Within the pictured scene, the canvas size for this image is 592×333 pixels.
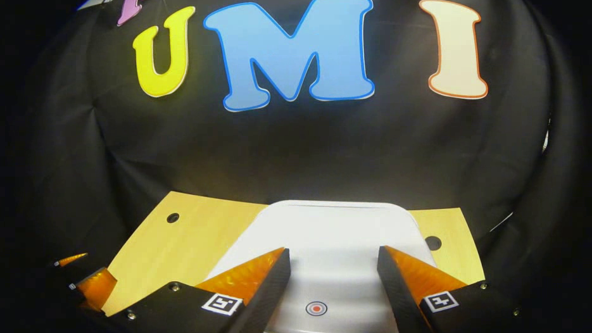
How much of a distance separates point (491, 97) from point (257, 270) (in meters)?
0.607

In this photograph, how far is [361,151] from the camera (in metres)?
0.471

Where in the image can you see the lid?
[327, 231]

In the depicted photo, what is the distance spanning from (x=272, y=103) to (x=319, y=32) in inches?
8.03

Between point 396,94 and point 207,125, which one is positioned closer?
point 396,94

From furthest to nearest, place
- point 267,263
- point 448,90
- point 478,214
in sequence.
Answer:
point 478,214
point 448,90
point 267,263

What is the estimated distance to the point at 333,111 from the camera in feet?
1.391

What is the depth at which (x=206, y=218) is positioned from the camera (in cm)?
61.4

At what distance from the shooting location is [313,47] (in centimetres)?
34.6

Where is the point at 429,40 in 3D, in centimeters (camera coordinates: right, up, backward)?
(26.4, 31.1, -28.2)

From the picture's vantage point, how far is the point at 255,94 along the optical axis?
0.429 m

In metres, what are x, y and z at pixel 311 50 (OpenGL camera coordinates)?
(0.020, 0.266, -0.350)

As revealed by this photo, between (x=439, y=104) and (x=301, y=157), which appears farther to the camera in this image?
(x=301, y=157)

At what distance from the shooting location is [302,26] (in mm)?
322

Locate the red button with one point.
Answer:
[316, 308]

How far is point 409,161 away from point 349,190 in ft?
0.616

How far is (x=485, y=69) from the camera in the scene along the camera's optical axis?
0.267m

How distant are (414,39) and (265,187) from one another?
582 millimetres

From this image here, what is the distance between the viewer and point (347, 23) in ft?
0.986
